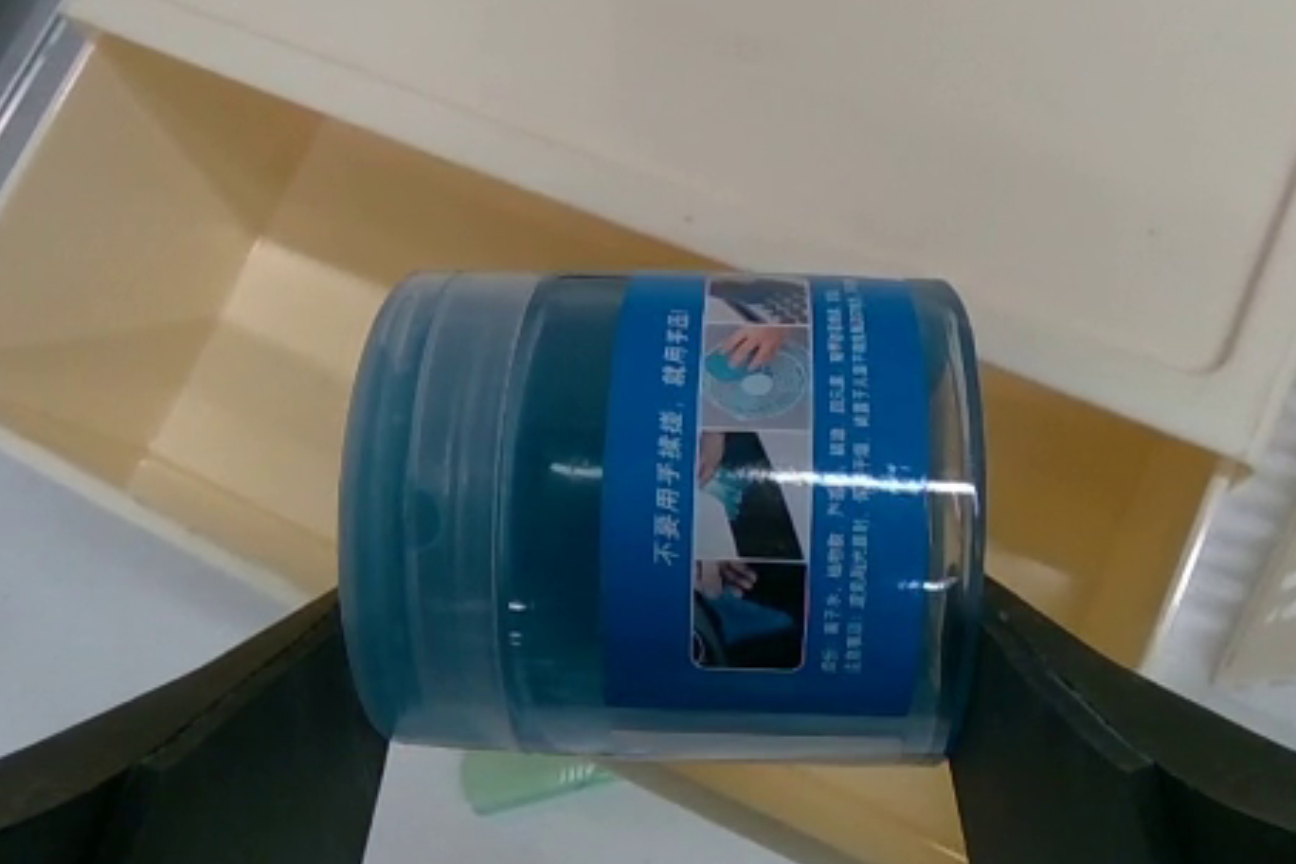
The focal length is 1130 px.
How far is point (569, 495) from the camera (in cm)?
11.5
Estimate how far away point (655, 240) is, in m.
0.18
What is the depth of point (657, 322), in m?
0.12
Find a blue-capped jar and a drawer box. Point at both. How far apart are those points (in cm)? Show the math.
Blue-capped jar: at (660, 513), depth ≈ 11.4 cm
Drawer box: at (149, 325), depth ≈ 25.6 cm
Difference in the image plane ≈ 12.8 cm
Depth difference = 25.6 - 11.4 = 14.2 cm
Straight-line distance = √(difference in the image plane² + depth difference²) = √(12.8² + 14.2²) = 19.1 cm
